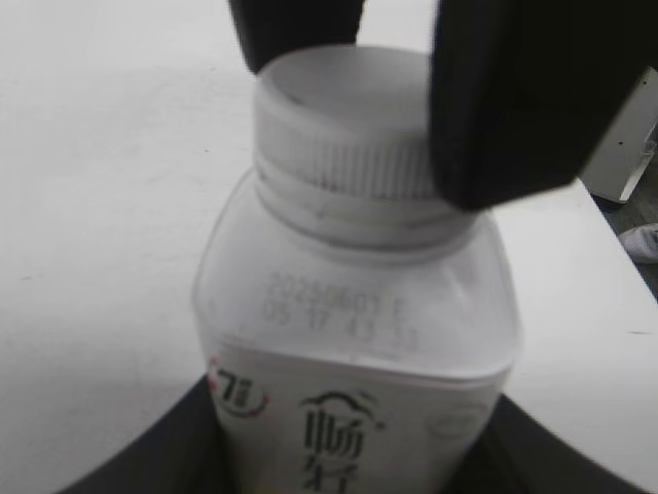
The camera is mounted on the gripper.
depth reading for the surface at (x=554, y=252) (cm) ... 22.9
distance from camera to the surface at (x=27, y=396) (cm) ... 15.5
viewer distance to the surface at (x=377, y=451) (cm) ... 8.3
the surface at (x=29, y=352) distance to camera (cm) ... 16.8
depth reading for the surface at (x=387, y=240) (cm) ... 7.5
